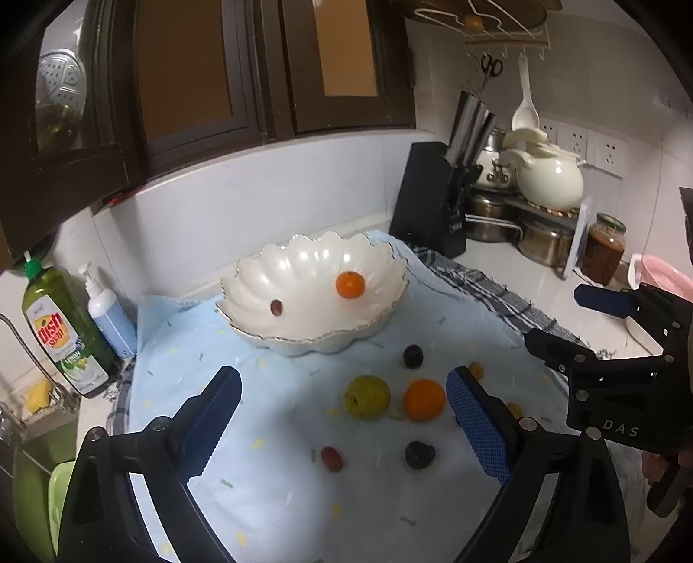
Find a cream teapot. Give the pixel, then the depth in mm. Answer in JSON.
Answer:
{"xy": [550, 178], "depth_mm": 356}

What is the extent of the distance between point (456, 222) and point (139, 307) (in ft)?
2.07

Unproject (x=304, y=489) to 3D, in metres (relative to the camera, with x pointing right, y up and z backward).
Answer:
(-0.037, -0.185, -0.202)

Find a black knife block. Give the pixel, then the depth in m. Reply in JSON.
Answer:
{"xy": [433, 204], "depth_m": 0.462}

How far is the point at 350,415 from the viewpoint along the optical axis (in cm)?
26.8

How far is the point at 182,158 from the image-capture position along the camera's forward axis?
0.43 metres

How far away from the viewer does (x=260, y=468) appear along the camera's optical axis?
22.0 centimetres

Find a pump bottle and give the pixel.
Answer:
(108, 312)

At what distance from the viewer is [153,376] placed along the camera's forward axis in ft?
1.06

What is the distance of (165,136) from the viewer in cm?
39.5

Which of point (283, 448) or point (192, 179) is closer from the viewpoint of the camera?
point (283, 448)

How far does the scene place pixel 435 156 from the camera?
0.41 metres

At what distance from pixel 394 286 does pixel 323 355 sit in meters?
0.14

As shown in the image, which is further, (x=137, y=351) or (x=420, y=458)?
(x=137, y=351)

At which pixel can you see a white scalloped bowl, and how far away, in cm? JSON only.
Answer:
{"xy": [312, 342], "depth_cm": 28.8}

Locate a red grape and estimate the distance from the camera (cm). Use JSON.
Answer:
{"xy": [276, 306], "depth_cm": 41.1}

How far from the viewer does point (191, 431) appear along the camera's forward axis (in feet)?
0.21

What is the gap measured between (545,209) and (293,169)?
1.668 feet

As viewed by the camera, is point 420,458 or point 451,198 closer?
point 420,458

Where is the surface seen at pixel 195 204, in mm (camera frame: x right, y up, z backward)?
(-250, 153, -384)

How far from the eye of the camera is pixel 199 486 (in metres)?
0.20

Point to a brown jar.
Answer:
(602, 249)

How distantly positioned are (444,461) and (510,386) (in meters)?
0.13
